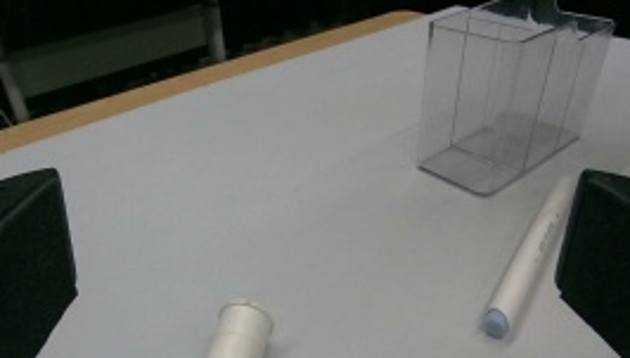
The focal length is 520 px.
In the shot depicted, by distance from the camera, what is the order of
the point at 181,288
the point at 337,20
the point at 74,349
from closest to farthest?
the point at 74,349, the point at 181,288, the point at 337,20

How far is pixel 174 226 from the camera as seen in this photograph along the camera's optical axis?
1.081 ft

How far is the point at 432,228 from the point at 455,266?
36mm

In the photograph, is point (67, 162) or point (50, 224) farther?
point (67, 162)

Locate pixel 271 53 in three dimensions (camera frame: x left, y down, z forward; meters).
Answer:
(0.058, -0.160, 0.668)

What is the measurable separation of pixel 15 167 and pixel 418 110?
0.344 metres

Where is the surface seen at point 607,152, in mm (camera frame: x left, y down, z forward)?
(-211, -18, 389)

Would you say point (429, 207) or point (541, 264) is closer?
point (541, 264)

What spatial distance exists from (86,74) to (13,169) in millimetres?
1512

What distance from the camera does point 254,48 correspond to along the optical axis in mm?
2697

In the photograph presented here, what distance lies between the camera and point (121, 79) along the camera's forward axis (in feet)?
6.648

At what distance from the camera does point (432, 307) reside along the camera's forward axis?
26.4 centimetres

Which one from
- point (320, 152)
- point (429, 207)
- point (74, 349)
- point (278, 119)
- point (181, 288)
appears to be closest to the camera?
point (74, 349)

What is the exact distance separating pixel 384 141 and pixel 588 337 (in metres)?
0.216

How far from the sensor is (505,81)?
0.303m

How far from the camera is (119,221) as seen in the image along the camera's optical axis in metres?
0.336

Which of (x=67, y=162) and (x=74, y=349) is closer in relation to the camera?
(x=74, y=349)

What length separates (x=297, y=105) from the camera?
0.483 m

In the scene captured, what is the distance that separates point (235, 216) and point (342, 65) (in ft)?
0.945

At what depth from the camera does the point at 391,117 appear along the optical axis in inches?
17.94

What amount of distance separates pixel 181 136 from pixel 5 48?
1421 mm

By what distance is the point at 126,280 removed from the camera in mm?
286

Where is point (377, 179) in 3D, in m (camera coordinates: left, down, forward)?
(-0.044, 0.000, 0.372)
